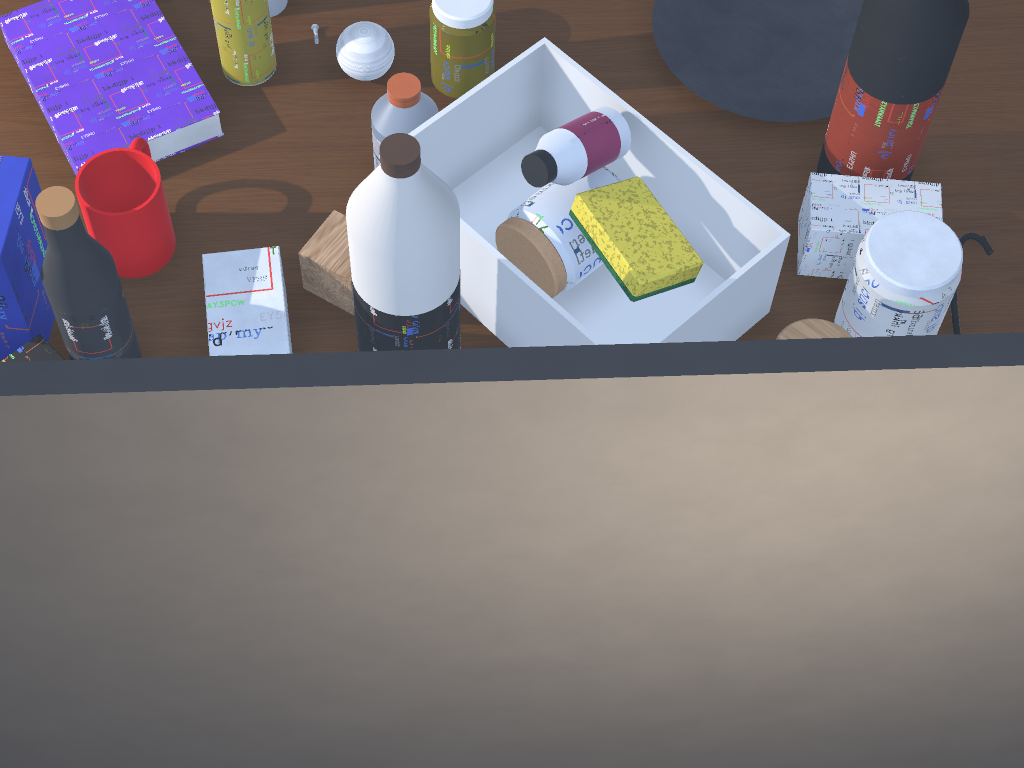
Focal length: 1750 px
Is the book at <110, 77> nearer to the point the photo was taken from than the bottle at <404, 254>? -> nope
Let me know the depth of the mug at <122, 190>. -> approx. 1.59 m
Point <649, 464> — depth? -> approx. 0.97 m
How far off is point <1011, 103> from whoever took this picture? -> approx. 1.72 m
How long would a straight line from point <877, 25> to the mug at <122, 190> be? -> approx. 0.68 m
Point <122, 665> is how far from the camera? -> approx. 1.18 m
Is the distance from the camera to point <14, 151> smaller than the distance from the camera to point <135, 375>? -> nope
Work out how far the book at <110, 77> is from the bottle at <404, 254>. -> approx. 0.50 m
